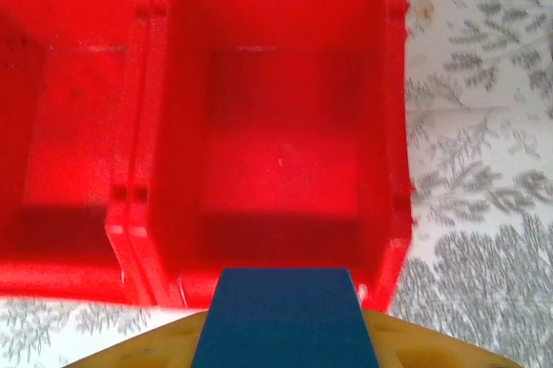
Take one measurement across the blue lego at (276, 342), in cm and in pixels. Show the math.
Actual span ≈ 3.3 cm
Edge pixels: (198, 342), (371, 342)
Apparent span = 371 - 198 = 173 px
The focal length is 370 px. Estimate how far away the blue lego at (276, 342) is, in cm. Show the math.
Distance from the camera = focal length × actual span / apparent span = 370 × 3.3 / 173 = 7.1 cm
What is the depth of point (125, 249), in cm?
16.7
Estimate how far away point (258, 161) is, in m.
0.24
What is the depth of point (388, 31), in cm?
17.0
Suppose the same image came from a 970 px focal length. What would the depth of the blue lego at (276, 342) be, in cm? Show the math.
Distance from the camera = focal length × actual span / apparent span = 970 × 3.3 / 173 = 18.5 cm
